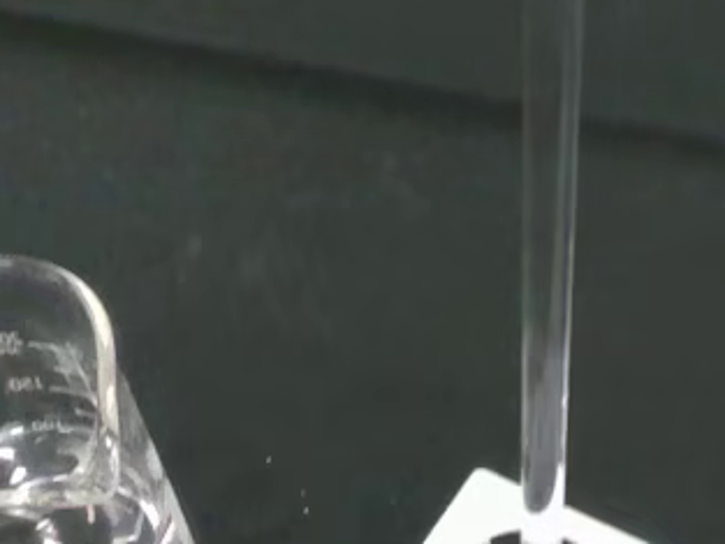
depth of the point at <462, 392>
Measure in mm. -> 400 millimetres
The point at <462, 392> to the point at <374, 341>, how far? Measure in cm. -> 3 centimetres
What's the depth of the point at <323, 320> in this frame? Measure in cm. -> 42 centimetres
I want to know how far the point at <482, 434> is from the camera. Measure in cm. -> 39 centimetres
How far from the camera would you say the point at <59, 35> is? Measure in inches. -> 21 inches
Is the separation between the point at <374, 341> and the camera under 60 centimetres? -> Yes
